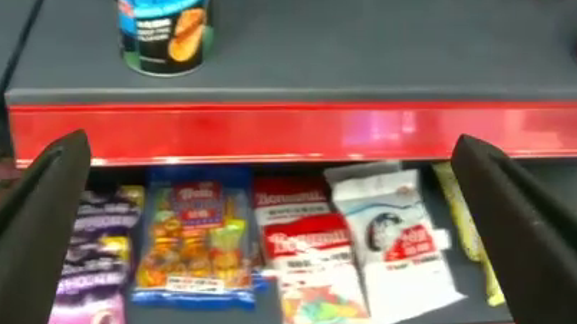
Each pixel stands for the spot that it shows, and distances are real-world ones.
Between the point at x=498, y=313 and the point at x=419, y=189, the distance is 227 mm.
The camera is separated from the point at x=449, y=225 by 789 mm.
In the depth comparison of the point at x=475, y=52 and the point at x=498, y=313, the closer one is the point at x=475, y=52.
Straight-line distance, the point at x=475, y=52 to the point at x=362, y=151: 128 mm.
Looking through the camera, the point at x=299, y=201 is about 738 mm away.
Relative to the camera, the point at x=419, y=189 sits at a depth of 834 mm.
